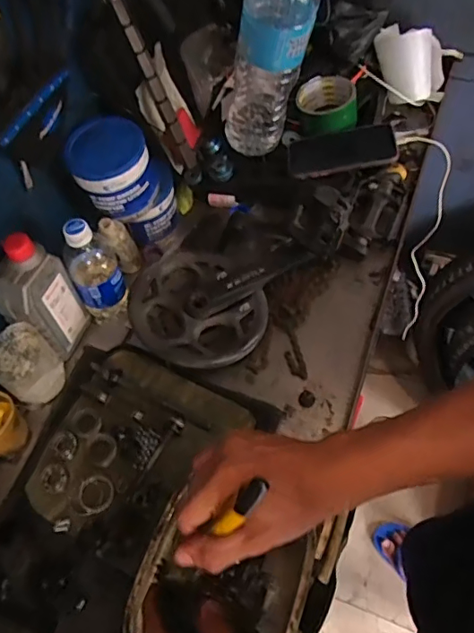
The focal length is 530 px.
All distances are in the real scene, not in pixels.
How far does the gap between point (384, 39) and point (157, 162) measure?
0.449 m

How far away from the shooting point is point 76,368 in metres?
0.689

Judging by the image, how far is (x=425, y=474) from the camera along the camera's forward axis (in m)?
0.393

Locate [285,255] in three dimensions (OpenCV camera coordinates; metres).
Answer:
(0.069, -0.087, 0.755)

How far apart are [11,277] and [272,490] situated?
37.8 cm

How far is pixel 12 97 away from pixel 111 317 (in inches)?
12.39

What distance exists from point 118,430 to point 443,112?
2.562 feet

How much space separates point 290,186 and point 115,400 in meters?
0.385

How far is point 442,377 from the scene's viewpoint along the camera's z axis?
4.478ft

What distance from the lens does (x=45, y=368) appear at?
62.8 centimetres

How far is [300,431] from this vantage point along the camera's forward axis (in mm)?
617

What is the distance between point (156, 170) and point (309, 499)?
0.514 meters

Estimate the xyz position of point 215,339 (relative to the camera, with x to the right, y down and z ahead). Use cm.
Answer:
(-2.9, 3.0, 69.2)

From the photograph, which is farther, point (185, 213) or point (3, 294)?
point (185, 213)

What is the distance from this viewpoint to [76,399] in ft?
2.140

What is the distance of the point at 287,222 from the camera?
74.9 centimetres

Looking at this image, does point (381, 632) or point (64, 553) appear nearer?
point (64, 553)

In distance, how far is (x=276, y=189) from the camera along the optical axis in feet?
2.538

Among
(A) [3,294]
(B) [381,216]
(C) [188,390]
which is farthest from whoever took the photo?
(B) [381,216]

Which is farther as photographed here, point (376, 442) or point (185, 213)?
point (185, 213)

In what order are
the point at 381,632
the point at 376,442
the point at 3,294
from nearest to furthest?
the point at 376,442 → the point at 3,294 → the point at 381,632

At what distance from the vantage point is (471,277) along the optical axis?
1110 millimetres

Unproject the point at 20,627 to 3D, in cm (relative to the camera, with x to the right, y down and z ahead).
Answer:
(-21.8, 31.2, 53.6)
